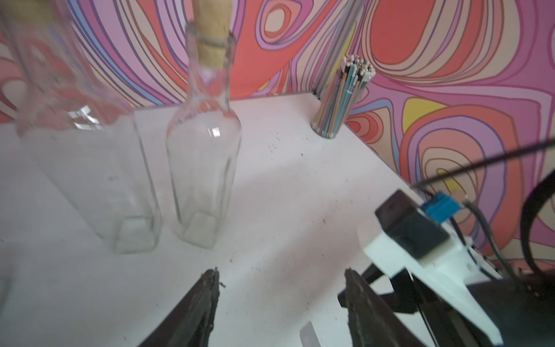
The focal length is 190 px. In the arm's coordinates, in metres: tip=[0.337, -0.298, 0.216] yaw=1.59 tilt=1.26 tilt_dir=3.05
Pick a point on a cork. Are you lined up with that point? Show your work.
Cork: at (211, 11)
Where the gripper would land if it went straight down: (225, 335)
Gap right in the picture ≈ -0.061 m
Gap up in the picture ≈ 0.100 m
Picture right, in the arm's axes = (cos(yaw), sin(yaw)) = (cos(1.59), sin(1.59)) = (-0.019, 1.000)
Picture up, in the arm's axes = (-sin(yaw), cos(yaw)) = (-1.000, -0.019)
Move = gap right × picture right + gap up × picture up = -0.061 × (-0.019, 1.000) + 0.100 × (-1.000, -0.019) = (-0.099, -0.063) m
Target = tip + move = (0.337, -0.298) + (-0.099, -0.063) = (0.238, -0.361) m
Distance to move = √((-0.099)² + (-0.063)²) = 0.117 m
Lined up (within 0.02 m)? 0.117 ≥ 0.02, so no
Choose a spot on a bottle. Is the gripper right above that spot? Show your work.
Bottle: at (78, 133)
Where the gripper would land if it went straight down: (225, 335)
Gap right in the picture ≈ -0.131 m
Gap up in the picture ≈ 0.073 m
Picture right, in the arm's axes = (cos(yaw), sin(yaw)) = (cos(1.59), sin(1.59)) = (-0.019, 1.000)
Picture up, in the arm's axes = (-sin(yaw), cos(yaw)) = (-1.000, -0.019)
Move = gap right × picture right + gap up × picture up = -0.131 × (-0.019, 1.000) + 0.073 × (-1.000, -0.019) = (-0.071, -0.132) m
Target = tip + move = (0.337, -0.298) + (-0.071, -0.132) = (0.266, -0.430) m
Distance to move = √((-0.071)² + (-0.132)²) = 0.150 m
Lined up (within 0.02 m)? 0.150 ≥ 0.02, so no
